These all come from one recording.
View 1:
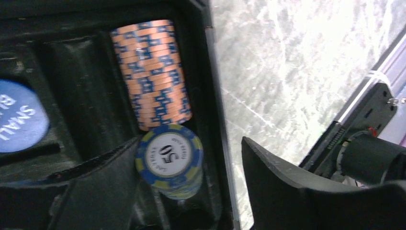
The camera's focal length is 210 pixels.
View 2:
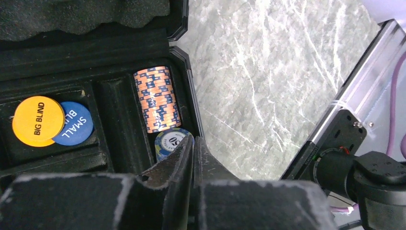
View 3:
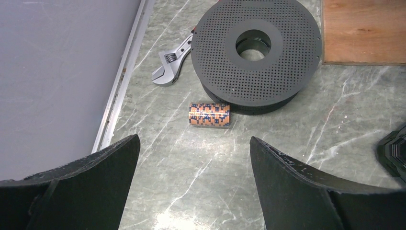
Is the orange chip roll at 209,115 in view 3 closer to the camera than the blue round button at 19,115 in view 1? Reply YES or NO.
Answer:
NO
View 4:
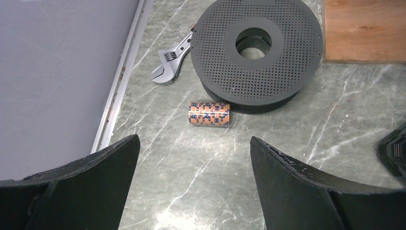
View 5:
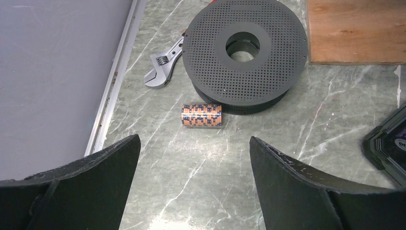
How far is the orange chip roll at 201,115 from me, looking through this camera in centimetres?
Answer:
34.5
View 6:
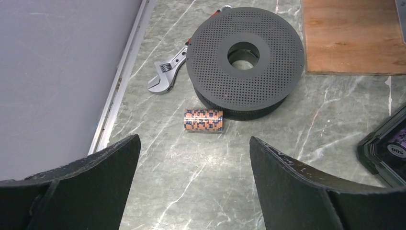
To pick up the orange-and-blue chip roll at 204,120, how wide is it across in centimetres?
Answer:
3.8
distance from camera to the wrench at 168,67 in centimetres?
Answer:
42.4
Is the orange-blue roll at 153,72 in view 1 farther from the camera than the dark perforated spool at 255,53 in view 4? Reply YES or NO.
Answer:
NO
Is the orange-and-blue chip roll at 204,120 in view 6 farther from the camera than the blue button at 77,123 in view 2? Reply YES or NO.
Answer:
YES
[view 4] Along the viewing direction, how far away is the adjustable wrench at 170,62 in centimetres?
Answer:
39.4
